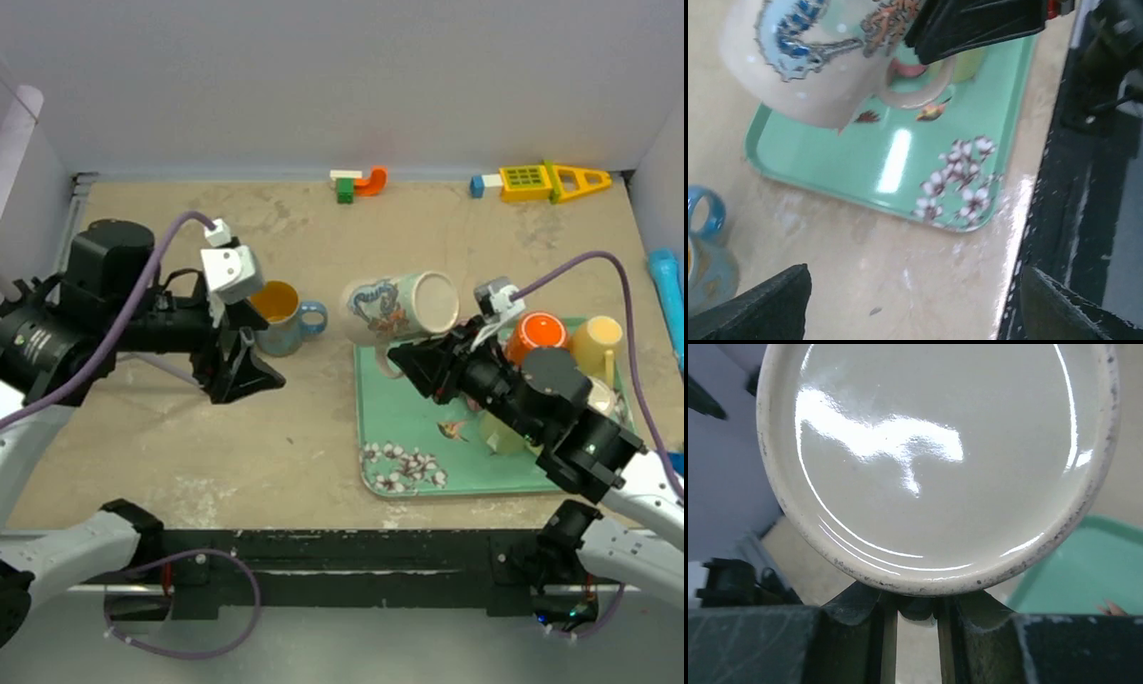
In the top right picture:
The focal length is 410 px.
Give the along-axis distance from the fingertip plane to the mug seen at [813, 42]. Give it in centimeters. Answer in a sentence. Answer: Only counting the approach direction, the mug seen at [813, 42] is forward of the fingertip plane by 11.3 centimeters.
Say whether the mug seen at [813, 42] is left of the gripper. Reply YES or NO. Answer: YES
